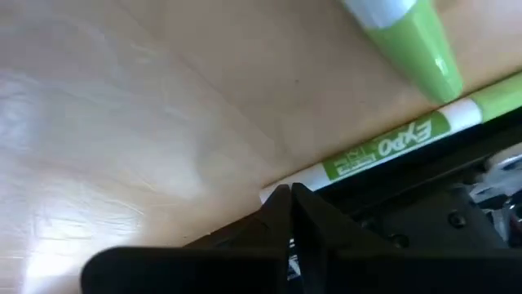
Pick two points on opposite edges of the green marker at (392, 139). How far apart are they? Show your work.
True size ≈ 1.1 cm
Edge pixels: (389, 131), (400, 155)
Size in pixels = √((400 − 389)² + (155 − 131)²) = 26 px
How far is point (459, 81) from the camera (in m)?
0.09
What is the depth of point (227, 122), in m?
0.10
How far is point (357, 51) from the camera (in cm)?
8.5
